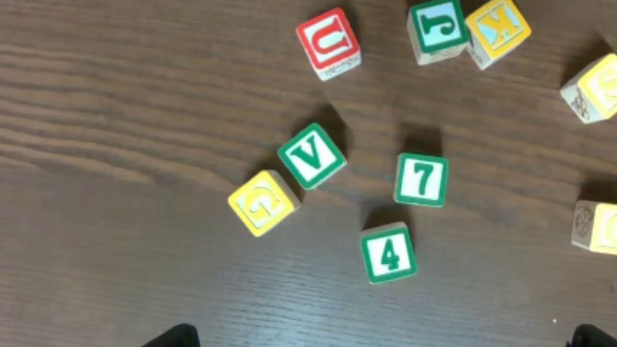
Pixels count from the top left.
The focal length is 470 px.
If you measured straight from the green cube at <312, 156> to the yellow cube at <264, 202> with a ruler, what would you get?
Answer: 0.040m
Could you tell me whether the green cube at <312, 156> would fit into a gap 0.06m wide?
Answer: yes
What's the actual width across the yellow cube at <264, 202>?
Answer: 0.034m
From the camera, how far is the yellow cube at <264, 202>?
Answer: 0.280m
